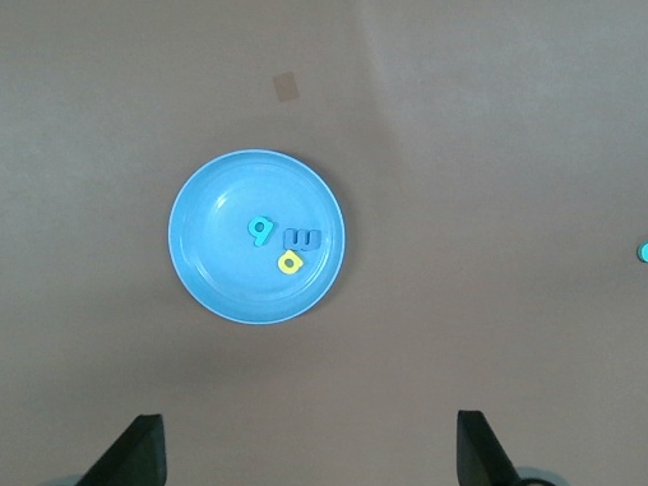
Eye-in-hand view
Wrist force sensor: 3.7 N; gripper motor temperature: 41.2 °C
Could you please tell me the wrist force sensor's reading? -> 3.7 N
40 centimeters: is the spot at pixel (x=140, y=396) farther than that from the camera? Yes or no? -> Yes
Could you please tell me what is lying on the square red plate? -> The plate is actually round and blue.
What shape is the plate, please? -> It is round.
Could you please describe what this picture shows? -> A blue plate holding three small colourful letter- or number-shaped pieces sits on a plain greyish-brown surface, with a partly visible teal object at the right edge and two dark gripper fingers at the bottom.
